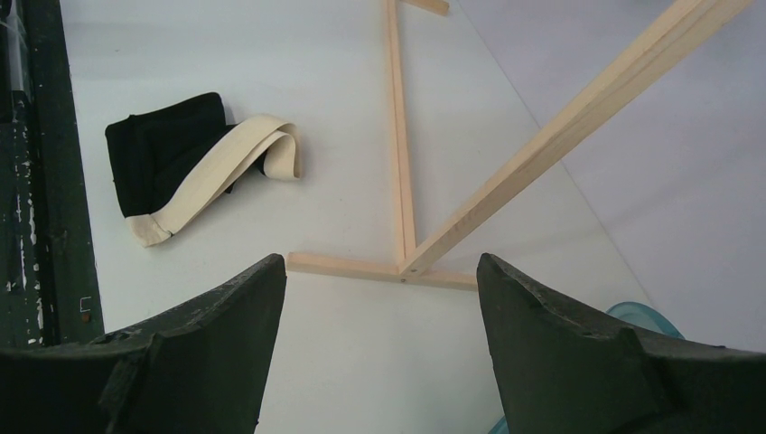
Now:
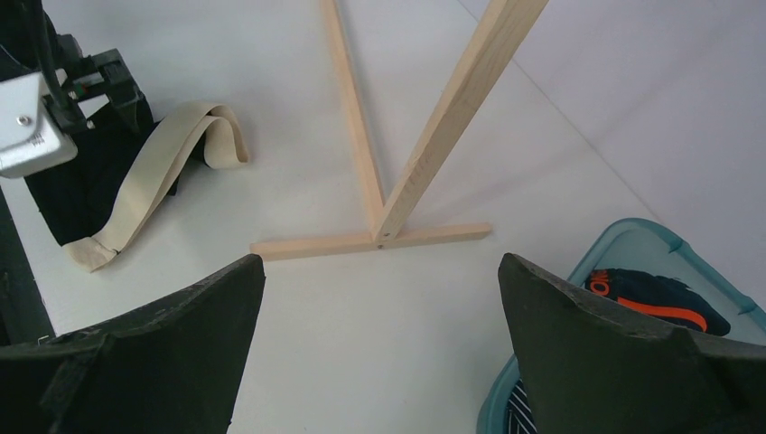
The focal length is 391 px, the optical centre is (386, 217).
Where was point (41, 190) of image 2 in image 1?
[119, 161]
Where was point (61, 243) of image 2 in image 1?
[125, 215]
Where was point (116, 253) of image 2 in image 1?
[171, 235]
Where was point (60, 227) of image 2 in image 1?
[127, 199]
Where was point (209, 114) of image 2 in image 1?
[279, 129]
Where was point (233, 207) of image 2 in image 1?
[278, 216]
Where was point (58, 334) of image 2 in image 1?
[102, 297]
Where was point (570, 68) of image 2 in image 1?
[597, 155]
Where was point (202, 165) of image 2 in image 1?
[259, 173]
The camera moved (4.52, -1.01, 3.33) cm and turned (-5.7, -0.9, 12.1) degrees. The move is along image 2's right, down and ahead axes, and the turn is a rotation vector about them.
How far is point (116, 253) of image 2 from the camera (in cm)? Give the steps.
Match in image 1: (171, 235)
Lens distortion: small
Without the rotation = (171, 235) rotated by (5.7, 0.9, -12.1) degrees = (184, 240)
Parallax in x = 184 − 116 = 68 px
Pixels from centre = 184 − 386 = -202 px
Depth = (focal length × move right − pixels from centre × move ahead) ÷ parallax = (391 × 4.52 − (-202) × 3.33) ÷ 68 = (1767.32 − (-672.66)) ÷ 68 = 2439.98 ÷ 68 = 35.9 cm
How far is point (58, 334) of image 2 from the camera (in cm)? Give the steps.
Match in image 1: (102, 297)
Lens distortion: small
Without the rotation = (102, 297) rotated by (5.7, 0.9, -12.1) degrees = (136, 312)
Parallax in x = 136 − 58 = 78 px
Pixels from centre = 136 − 386 = -250 px
Depth = (focal length × move right − pixels from centre × move ahead) ÷ parallax = (391 × 4.52 − (-250) × 3.33) ÷ 78 = (1767.32 − (-832.5)) ÷ 78 = 2599.82 ÷ 78 = 33.3 cm
